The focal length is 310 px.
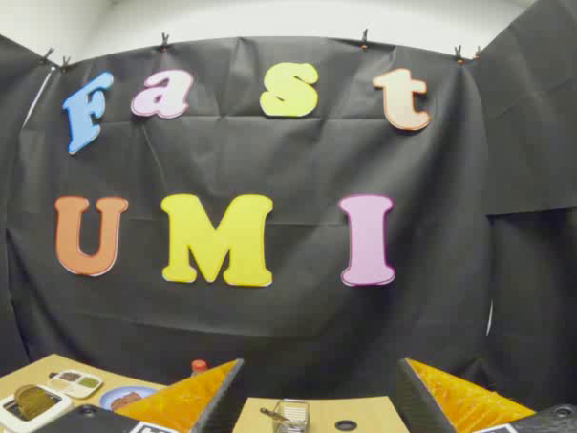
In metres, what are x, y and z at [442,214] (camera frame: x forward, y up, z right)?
(0.892, 0.010, 0.487)

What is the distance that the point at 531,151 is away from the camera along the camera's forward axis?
25.41 inches

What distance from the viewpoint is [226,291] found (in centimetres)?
93.9

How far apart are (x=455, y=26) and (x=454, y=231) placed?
3.442 feet

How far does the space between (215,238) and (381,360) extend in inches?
28.28

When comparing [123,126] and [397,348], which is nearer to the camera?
[397,348]

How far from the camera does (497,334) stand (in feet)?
2.423

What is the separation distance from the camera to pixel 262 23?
1.016 metres

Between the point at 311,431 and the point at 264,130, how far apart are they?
3.361ft

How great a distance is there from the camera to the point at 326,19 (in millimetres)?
998

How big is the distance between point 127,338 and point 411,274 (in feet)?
3.322

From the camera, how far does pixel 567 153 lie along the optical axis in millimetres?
505

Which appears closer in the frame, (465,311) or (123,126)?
(465,311)

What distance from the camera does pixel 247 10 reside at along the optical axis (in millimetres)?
1028

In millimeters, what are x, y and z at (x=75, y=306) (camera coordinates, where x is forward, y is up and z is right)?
(900, -368, -819)

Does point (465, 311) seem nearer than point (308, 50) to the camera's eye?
Yes

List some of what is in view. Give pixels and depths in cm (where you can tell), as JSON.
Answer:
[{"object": "blue plate", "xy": [126, 398], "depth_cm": 62.5}, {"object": "small wire basket", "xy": [295, 424]}, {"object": "white toaster", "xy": [29, 407]}, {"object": "red-capped bottle", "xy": [199, 367]}]

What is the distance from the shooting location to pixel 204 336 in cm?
90.6
